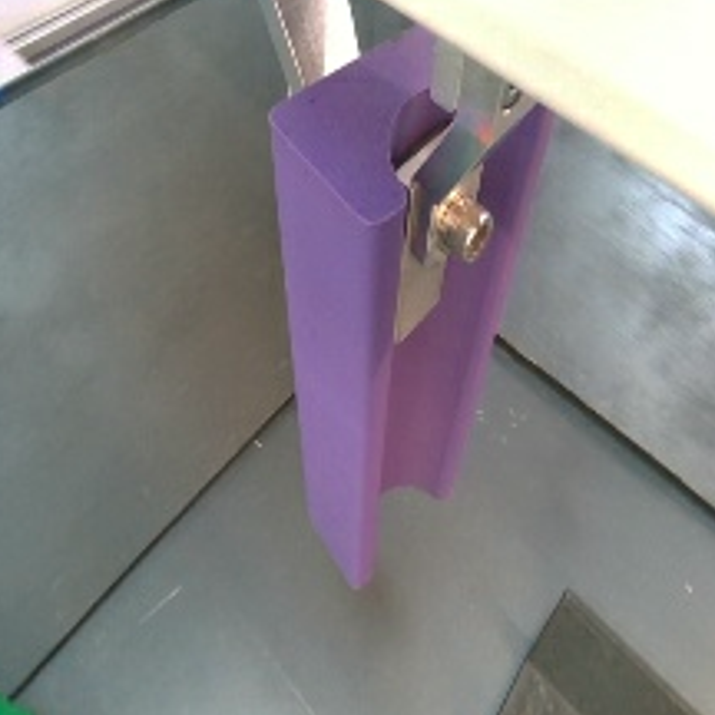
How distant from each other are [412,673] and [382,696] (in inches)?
0.80

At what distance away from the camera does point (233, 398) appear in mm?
359

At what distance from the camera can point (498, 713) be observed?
29.4 cm

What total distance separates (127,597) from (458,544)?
21.4 cm

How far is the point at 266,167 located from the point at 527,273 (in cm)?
20.7

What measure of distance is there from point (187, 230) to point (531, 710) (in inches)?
11.94

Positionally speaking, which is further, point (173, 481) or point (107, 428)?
point (173, 481)

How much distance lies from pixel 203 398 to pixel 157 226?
8.9cm

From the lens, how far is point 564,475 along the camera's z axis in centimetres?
36.9

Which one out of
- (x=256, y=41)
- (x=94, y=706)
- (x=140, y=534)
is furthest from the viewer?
(x=256, y=41)

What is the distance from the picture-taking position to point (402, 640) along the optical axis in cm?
31.2

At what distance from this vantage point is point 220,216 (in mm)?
353

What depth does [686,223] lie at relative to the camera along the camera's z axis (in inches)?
14.22

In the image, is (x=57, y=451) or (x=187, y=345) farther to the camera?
(x=187, y=345)

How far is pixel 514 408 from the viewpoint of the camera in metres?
0.394

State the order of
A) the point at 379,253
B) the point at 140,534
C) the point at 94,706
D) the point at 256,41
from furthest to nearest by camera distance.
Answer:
the point at 256,41 → the point at 140,534 → the point at 94,706 → the point at 379,253

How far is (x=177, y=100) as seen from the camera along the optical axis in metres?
0.336

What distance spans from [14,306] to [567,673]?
0.349 meters

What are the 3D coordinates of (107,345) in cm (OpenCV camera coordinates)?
(-15.3, -0.5, 31.1)

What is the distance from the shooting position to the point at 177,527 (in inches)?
13.41

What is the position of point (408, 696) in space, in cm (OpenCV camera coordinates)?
(3.0, 14.8, 29.7)

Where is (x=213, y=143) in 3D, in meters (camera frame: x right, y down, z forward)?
(-0.098, -0.109, 0.351)
